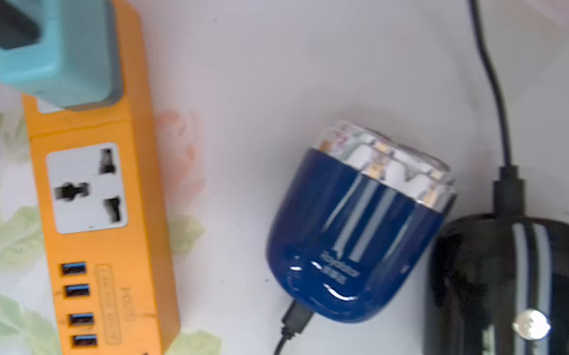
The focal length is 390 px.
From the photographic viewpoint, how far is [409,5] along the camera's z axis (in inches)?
7.28

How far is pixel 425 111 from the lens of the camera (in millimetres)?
187

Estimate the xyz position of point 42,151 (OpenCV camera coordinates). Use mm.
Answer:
(-107, -11, 152)

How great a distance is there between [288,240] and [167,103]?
86mm

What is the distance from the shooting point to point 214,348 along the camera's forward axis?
0.619ft

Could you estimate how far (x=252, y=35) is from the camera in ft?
0.601

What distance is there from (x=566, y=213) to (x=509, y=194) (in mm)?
37

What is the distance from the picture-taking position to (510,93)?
18.8 cm

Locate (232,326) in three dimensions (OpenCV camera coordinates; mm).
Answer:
(-27, 70, 188)

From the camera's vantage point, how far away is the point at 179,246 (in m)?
0.186

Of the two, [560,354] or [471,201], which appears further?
[471,201]

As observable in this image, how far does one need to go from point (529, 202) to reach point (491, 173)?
19 millimetres

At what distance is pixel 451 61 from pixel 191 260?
142 mm

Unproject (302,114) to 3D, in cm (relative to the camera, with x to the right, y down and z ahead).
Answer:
(0.6, -2.6, 18.5)

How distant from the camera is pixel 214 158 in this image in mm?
185

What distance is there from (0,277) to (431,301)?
21.7 centimetres

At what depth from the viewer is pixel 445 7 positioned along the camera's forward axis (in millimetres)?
185

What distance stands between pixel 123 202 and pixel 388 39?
13.2 cm

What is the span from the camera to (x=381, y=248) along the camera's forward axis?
0.153 m

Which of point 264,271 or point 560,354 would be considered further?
point 264,271
